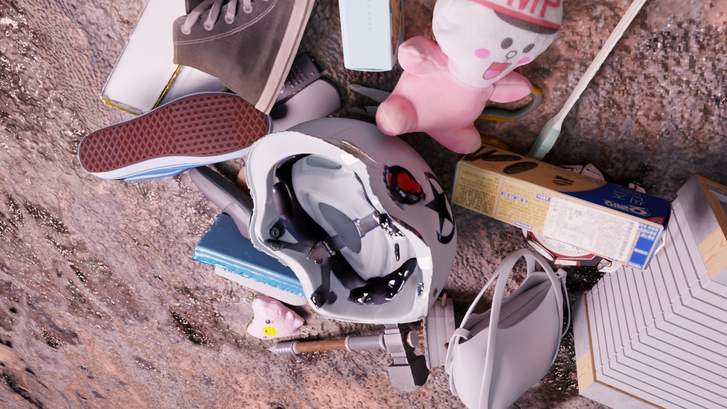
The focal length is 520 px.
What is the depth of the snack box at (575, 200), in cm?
54.4
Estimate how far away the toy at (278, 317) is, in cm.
87.1
